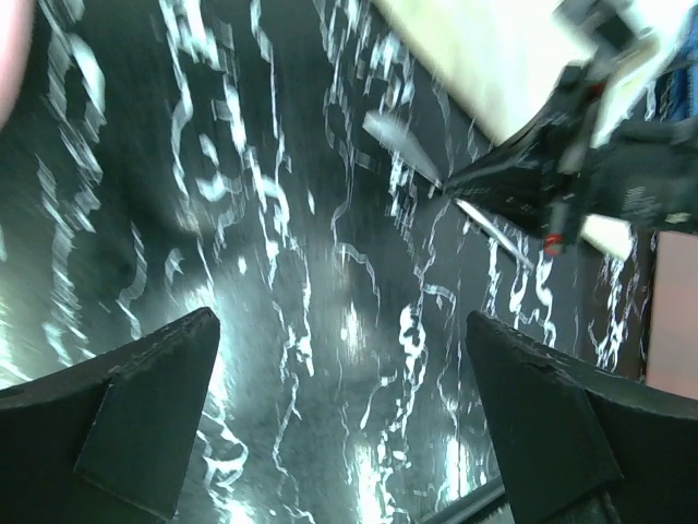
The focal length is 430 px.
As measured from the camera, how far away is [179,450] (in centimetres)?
11.4

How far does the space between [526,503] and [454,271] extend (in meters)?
0.256

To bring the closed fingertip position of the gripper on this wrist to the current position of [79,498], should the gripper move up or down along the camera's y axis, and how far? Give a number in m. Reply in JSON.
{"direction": "down", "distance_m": 0.020}

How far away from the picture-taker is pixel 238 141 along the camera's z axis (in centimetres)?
24.3

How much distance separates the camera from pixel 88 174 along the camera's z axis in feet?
0.681

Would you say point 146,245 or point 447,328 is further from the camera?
point 447,328

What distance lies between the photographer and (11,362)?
0.664 ft

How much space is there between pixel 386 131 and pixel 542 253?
0.215 metres

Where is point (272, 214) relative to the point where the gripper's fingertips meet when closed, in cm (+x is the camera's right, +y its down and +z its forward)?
(-4.6, -5.1, 11.2)

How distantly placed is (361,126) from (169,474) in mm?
236

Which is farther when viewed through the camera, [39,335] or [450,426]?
[450,426]

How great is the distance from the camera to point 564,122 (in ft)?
0.694

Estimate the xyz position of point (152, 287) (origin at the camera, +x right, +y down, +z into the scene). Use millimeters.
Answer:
(-108, 12, 231)

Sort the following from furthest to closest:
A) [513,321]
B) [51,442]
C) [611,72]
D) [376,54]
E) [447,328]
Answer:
[513,321] > [447,328] > [376,54] > [611,72] > [51,442]

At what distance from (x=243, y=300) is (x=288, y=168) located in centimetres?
8.5

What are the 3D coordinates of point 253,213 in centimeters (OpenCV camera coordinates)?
(-5.8, -3.1, 25.5)

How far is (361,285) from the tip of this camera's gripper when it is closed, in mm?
155

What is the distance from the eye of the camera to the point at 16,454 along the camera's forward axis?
0.057 metres

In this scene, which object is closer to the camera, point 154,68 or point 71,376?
point 71,376

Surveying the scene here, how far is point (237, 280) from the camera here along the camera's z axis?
0.255m

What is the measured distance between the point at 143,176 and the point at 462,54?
242mm

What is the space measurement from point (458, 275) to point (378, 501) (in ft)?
0.645

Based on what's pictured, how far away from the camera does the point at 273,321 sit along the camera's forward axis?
0.272 metres

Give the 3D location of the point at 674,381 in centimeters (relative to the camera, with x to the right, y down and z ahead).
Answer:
(41.8, 14.9, 54.2)

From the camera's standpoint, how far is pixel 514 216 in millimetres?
295

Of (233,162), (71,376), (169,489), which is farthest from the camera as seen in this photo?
(233,162)

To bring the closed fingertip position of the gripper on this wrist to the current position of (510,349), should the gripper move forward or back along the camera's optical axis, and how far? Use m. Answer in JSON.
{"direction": "back", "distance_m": 0.036}
